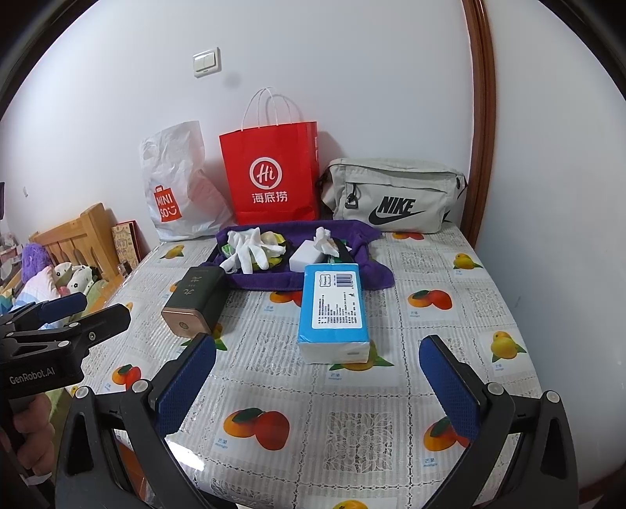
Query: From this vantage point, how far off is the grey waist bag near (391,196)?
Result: Roughly 542 millimeters.
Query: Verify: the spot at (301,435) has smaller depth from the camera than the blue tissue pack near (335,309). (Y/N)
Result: Y.
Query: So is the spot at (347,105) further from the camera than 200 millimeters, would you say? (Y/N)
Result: Y.
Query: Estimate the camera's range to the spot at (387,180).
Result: Roughly 538 millimeters.
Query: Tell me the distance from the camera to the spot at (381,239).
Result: Roughly 572 millimeters.
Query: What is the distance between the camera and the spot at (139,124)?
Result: Roughly 566 millimeters.
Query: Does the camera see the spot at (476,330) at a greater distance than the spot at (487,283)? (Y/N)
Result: N.
